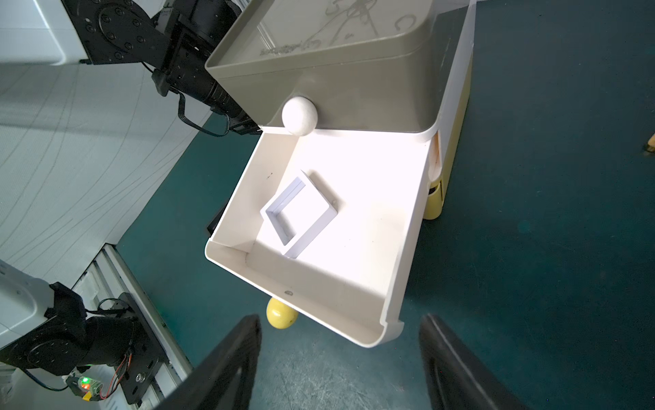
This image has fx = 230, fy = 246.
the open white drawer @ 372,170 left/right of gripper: right
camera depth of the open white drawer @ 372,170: 24.4 cm
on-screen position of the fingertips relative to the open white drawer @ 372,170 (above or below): below
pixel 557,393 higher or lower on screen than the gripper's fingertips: lower
